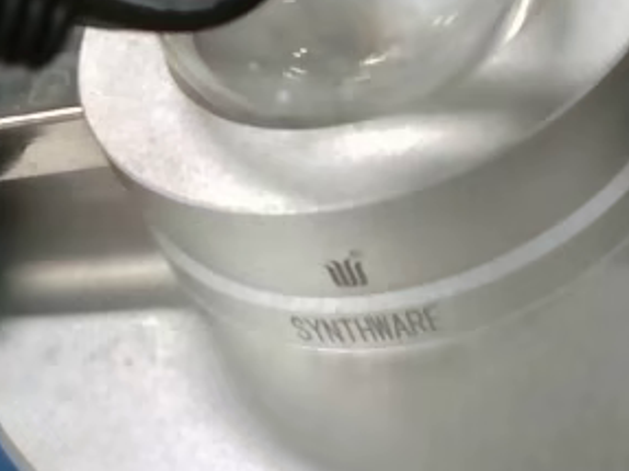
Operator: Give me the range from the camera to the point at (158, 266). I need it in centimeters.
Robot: It's roughly 18.8 cm from the lens.
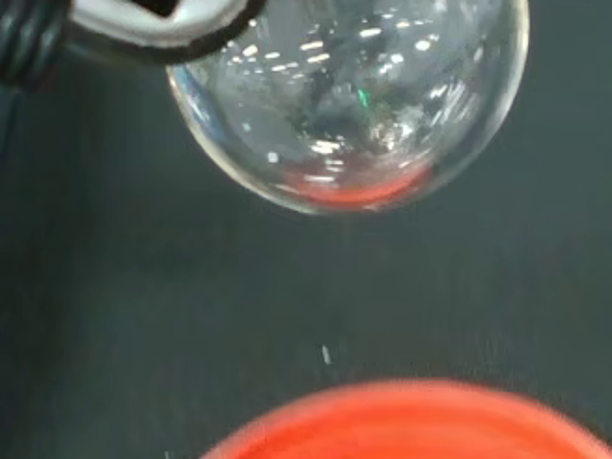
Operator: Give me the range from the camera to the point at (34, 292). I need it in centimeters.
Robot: It's roughly 32.5 cm from the lens.
